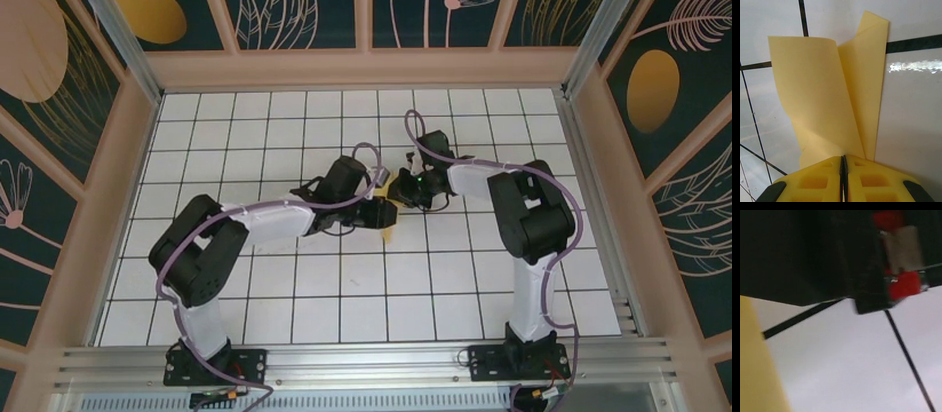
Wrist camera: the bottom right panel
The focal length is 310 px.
Does the surface at 815,312 fall at a range of less than 300 mm from the camera? Yes
How far does the surface at 858,217 lie from the point of view of this shot? Reply in plain English. 66 mm or so.
How far off is the surface at 841,383 from whoever took this picture? Reply in plain English. Approximately 162 mm.
farther from camera: the surface at 895,343 or the surface at 804,396? Reply in plain English. That's the surface at 895,343.
From where this photo was taken, how far away is the surface at 820,402? Reply in plain English. Roughly 154 mm from the viewpoint.
What's the distance from my viewpoint to the surface at 771,281? Reply in plain English. That's 95 mm.
Compute the norm of the vector from the surface at 771,281 to the surface at 895,343. Reply in plain English. I'd say 108 mm.
Please determine how far apart the surface at 815,312 and the surface at 820,402 are. Reply in plain English. Roughly 46 mm in a straight line.
